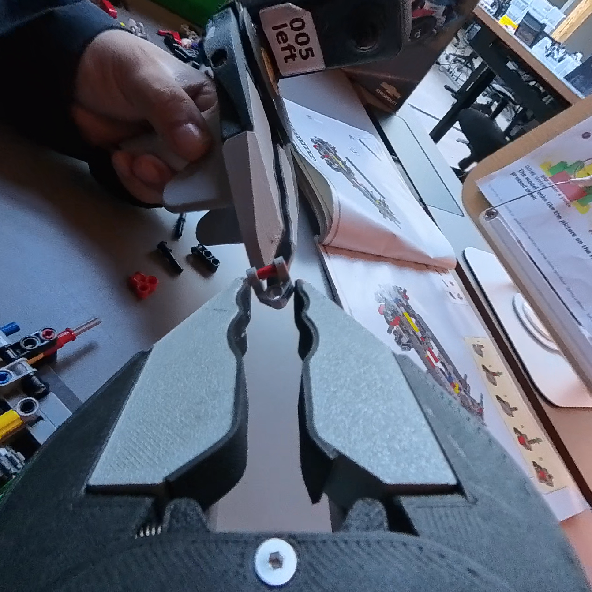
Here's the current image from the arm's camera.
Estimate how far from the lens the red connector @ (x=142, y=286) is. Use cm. approx. 21.5cm
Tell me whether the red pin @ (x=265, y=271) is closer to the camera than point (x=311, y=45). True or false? true
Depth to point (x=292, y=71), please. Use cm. approx. 24.0cm
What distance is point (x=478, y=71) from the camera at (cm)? approx. 248.6cm
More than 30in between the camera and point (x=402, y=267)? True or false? false
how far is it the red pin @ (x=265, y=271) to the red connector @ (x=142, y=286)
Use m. approx. 0.106m
